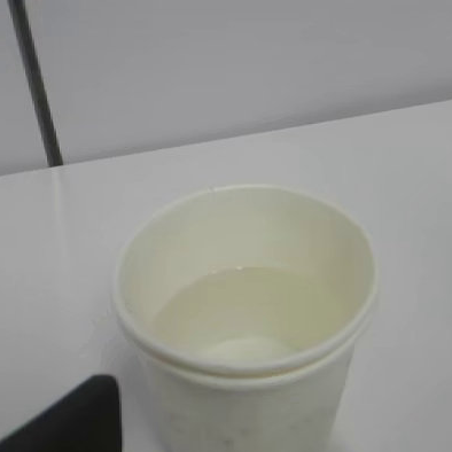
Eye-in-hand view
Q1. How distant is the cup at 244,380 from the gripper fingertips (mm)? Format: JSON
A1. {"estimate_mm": 15}

